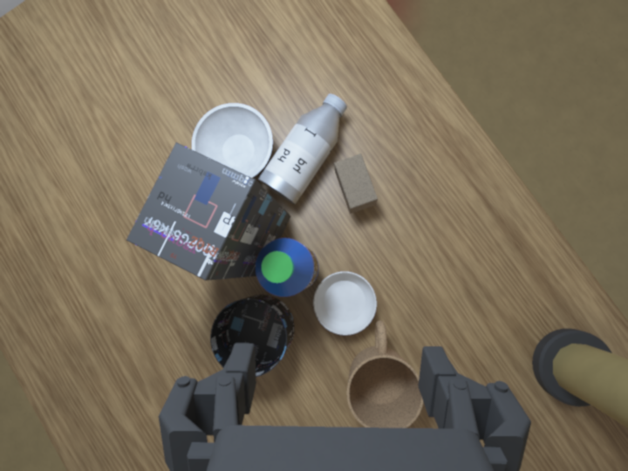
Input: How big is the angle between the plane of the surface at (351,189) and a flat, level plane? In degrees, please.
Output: 0 degrees
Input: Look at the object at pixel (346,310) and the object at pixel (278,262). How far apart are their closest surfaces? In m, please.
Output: 0.008 m
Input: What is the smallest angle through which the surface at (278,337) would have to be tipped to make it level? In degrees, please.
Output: 0 degrees
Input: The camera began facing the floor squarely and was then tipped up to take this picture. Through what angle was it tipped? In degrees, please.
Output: 6 degrees
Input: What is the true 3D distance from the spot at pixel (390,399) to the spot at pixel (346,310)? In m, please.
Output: 0.124 m
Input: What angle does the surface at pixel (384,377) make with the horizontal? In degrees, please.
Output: 0 degrees
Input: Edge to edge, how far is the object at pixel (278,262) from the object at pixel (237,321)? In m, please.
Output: 0.016 m
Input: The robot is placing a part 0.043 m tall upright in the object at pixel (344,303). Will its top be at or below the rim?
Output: Nope
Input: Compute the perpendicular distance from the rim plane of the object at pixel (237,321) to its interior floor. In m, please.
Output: 0.067 m
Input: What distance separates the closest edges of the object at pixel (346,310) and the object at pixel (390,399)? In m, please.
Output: 0.007 m
